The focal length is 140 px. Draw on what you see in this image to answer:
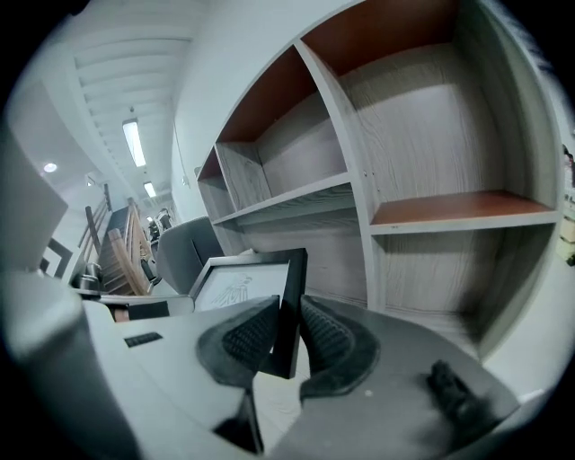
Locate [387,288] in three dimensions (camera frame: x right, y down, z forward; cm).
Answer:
(24.0, 14.7, 27.8)

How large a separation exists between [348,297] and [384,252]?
0.215 metres

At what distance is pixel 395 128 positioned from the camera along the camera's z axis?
16.1 cm

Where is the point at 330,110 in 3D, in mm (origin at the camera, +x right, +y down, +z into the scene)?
(44, -133, 119)

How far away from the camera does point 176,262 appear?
0.535 m

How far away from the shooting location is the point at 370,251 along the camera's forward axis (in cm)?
15.5

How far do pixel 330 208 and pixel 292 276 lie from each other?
0.221 meters

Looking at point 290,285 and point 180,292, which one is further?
point 180,292

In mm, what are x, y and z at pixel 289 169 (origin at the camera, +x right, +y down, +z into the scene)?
(-2, -161, 345)

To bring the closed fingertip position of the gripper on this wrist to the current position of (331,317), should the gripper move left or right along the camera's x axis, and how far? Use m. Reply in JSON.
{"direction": "right", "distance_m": 0.031}

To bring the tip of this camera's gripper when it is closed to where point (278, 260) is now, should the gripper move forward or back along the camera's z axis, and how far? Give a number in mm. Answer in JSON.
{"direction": "forward", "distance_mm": 30}

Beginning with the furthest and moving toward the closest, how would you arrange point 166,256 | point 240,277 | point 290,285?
point 166,256
point 240,277
point 290,285

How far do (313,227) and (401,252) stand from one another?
0.730 ft

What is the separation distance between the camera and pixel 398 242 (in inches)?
9.15

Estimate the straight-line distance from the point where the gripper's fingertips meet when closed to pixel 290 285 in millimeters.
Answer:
14

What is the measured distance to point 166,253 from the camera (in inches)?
19.54

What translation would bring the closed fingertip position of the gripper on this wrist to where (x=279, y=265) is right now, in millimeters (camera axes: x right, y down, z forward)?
(-4, -16, 30)

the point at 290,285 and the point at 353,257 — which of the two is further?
the point at 353,257

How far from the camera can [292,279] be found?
0.397 ft

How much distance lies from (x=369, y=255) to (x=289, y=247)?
332 mm

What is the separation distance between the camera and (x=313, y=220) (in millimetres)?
361

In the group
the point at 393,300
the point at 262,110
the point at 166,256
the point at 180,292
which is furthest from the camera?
the point at 180,292

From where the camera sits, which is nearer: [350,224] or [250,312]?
[250,312]

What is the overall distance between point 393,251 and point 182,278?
854 mm

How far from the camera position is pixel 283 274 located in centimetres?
13.0

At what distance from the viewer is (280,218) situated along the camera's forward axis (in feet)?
1.461

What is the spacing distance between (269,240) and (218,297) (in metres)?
0.403
